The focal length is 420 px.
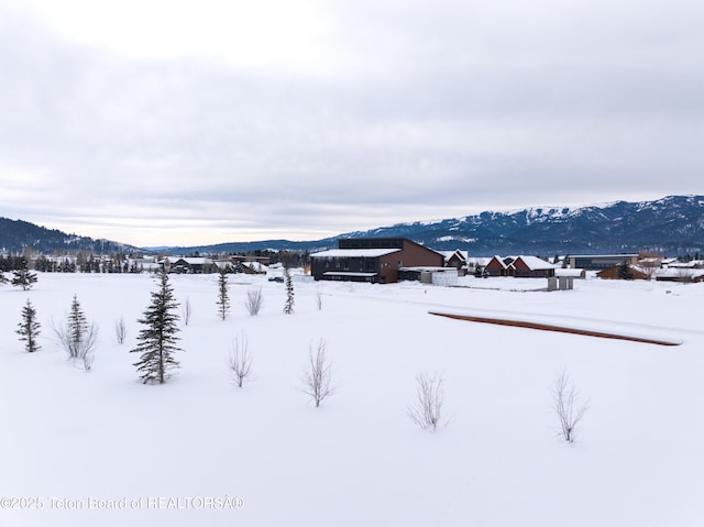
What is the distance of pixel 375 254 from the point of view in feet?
220

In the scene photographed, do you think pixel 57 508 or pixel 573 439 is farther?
pixel 573 439

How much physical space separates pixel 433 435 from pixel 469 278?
65595 millimetres

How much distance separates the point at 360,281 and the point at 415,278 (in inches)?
362

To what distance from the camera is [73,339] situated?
70.9ft

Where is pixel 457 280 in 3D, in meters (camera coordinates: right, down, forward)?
(16.48, 2.59, 65.81)

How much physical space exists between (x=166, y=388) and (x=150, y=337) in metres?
2.30

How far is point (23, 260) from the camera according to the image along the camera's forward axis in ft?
210

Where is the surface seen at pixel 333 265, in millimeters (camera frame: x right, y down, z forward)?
(-3055, 370, 70625)

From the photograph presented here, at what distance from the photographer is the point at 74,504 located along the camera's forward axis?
8.46 m

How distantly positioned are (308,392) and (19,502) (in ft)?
28.1

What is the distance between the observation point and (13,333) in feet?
95.7

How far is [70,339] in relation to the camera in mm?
21453

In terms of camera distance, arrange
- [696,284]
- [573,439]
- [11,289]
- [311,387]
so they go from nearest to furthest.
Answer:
[573,439]
[311,387]
[696,284]
[11,289]

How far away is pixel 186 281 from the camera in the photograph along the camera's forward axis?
79.2m

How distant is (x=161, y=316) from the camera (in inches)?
666

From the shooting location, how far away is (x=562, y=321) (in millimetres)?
28406

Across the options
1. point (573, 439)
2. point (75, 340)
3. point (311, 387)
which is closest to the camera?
point (573, 439)

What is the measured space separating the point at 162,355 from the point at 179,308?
24353mm

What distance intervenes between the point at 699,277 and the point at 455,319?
62.4 m

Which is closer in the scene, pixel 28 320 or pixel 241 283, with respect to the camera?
pixel 28 320

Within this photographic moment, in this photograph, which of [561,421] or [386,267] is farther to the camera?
[386,267]

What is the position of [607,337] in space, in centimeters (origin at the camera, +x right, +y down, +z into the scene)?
(1513, 436, 2483)
